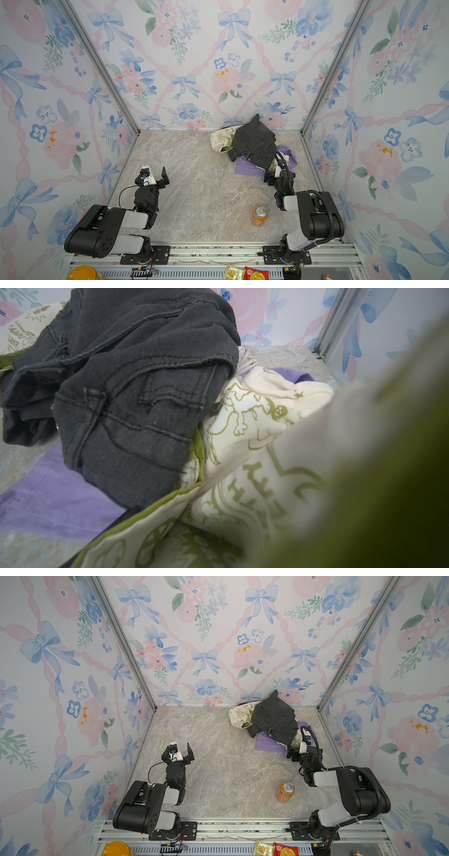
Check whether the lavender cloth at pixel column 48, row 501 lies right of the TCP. nope
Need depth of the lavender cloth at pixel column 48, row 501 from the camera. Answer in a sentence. The depth of the lavender cloth at pixel column 48, row 501 is 163 mm.
